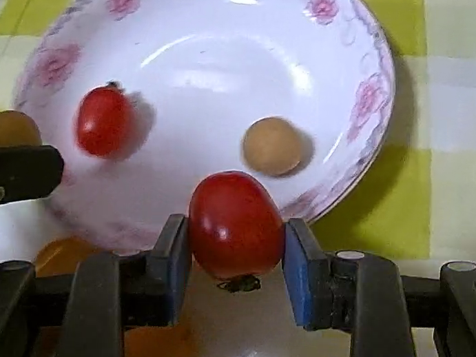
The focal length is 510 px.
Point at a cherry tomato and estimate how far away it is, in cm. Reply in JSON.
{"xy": [235, 227], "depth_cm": 13.7}
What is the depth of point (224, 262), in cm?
13.5
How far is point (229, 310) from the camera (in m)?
0.20
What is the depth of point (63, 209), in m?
0.21
